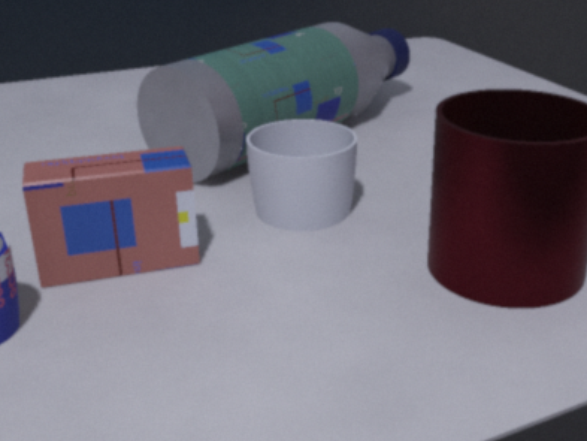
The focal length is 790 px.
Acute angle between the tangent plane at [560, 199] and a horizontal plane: 90 degrees
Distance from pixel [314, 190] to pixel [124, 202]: 7.5 cm
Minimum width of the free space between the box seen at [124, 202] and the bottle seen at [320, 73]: 4.4 cm
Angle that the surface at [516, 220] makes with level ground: 90 degrees
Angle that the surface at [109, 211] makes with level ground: 90 degrees
